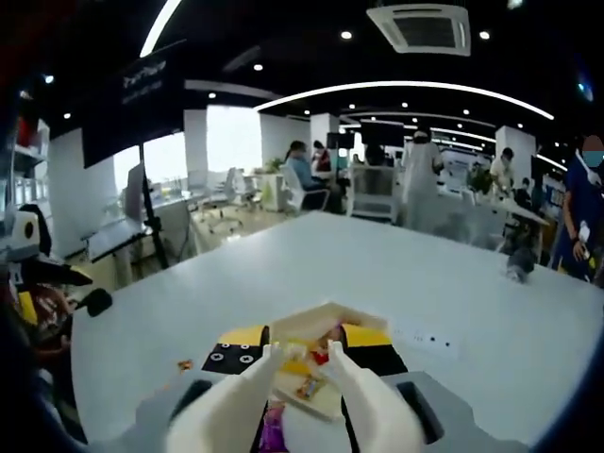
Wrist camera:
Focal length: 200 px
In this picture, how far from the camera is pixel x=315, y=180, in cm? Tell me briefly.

Relative to the camera, pixel x=315, y=180 sits at a depth of 231.6 centimetres.

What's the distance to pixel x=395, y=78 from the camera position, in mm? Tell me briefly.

The distance from the camera to pixel x=395, y=78 is 2604 millimetres.

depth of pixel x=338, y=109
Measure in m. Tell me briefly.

The range from the camera to pixel x=338, y=109 is 5.293 metres.

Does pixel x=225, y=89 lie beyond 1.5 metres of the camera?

yes

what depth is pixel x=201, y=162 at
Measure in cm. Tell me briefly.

Pixel x=201, y=162 lies at roughly 411.4 centimetres from the camera.

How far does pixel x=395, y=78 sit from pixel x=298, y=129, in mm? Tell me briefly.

A straight line from pixel x=298, y=129 to pixel x=395, y=78 would be 3900 millimetres long.

